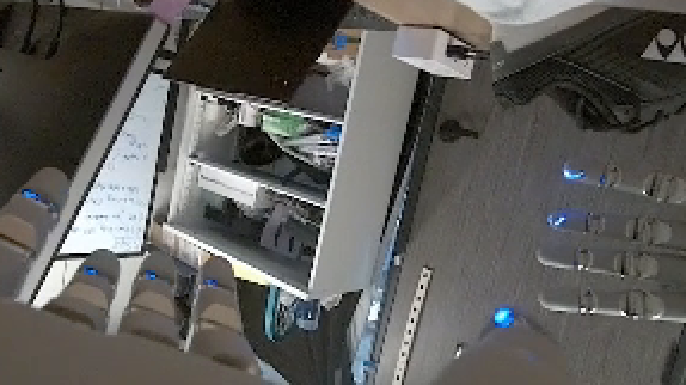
<question>Let me know the depth of the spot at column 101, row 108.</question>
<answer>0.59 metres</answer>
<question>Let me know the depth of the spot at column 637, row 333.</question>
<answer>1.85 metres</answer>
<question>Let me know the depth of the spot at column 216, row 225.</question>
<answer>2.55 metres</answer>
<question>Let me know the depth of the spot at column 247, row 139.</question>
<answer>2.52 metres</answer>
<question>Let me know the depth of the spot at column 316, row 29.</question>
<answer>0.78 metres</answer>
<question>Let me know the depth of the spot at column 493, row 304.</question>
<answer>2.11 metres</answer>
<question>How far does the spot at column 445, row 182 lie from the point of view of this shot?</question>
<answer>2.23 metres</answer>
